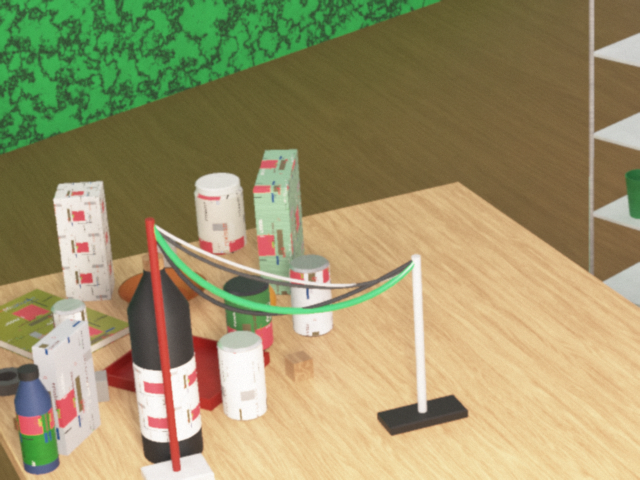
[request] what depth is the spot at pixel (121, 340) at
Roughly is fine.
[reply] 288cm
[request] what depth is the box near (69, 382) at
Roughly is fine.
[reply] 253cm
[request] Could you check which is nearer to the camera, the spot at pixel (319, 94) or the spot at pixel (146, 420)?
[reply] the spot at pixel (146, 420)
